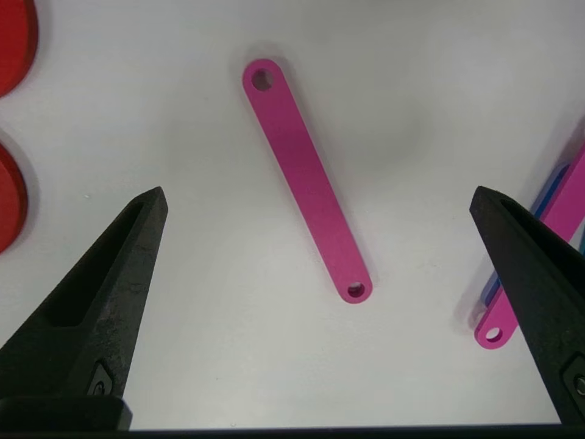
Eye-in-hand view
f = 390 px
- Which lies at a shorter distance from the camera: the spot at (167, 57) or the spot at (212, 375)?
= spot at (167, 57)
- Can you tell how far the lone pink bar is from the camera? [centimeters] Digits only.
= 18.5
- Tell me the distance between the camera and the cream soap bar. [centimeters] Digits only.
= not found
